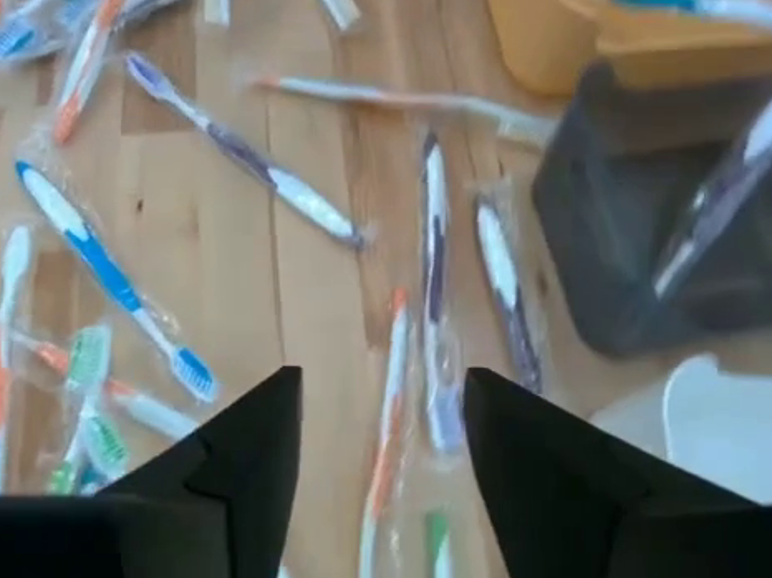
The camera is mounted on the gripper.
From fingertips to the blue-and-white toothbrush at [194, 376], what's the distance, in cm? 18.7
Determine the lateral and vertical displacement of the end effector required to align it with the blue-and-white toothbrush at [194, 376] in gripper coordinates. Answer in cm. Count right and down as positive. -8.2, 8.0
